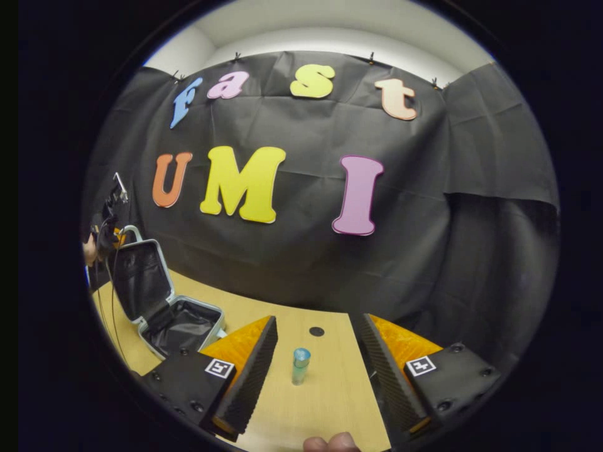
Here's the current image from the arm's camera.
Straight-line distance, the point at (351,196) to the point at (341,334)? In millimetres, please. 561
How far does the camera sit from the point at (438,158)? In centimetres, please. 68.5
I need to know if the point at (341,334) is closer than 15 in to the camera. No
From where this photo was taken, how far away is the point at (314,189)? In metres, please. 0.730
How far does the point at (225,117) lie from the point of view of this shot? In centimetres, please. 69.2
